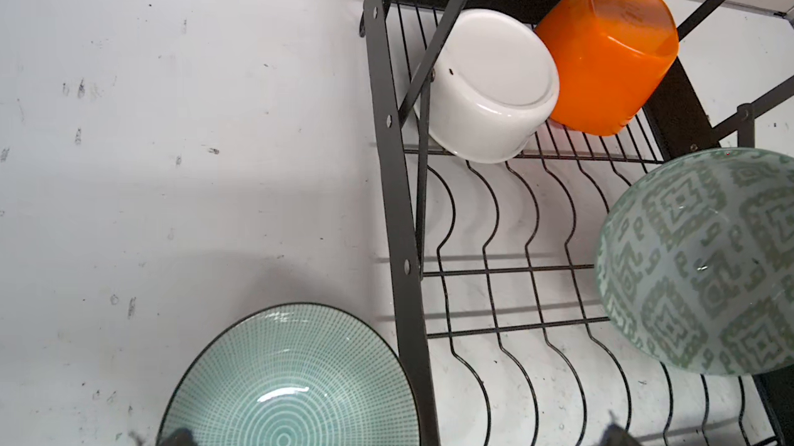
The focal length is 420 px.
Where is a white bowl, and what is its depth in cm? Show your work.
Pixel: (492, 85)
Endpoints: (459, 156), (524, 25)
Apparent size = √((524 - 459)² + (156 - 25)²) = 146 px
Physical size ≈ 10.9 cm
Distance = focal length × physical size / apparent size = 420 × 10.9 / 146 = 31.4 cm
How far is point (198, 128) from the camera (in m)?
0.308
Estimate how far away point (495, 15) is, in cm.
32.8
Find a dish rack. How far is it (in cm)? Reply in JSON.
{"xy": [513, 352], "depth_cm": 29.7}
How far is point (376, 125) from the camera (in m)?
0.320
